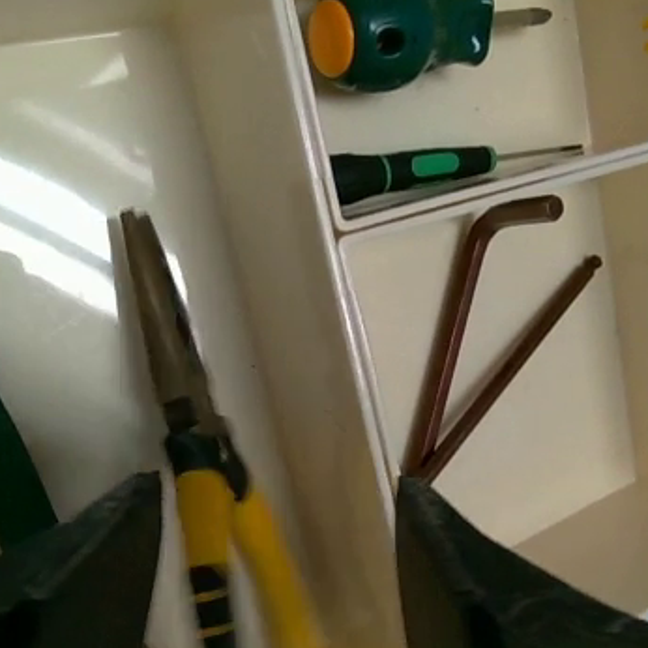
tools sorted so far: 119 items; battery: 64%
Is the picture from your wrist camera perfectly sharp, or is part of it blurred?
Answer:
Partly blurred and a bit soft
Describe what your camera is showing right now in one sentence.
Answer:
A pale divided tray holds yellow-and-black handled pliers on the left, two green screwdrivers at the upper right and two brown hex keys below them, with dark gripper fingers at the bottom edge.
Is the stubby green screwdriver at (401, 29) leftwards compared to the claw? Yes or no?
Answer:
No
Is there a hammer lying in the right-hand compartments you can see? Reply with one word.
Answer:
No
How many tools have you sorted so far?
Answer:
119 items
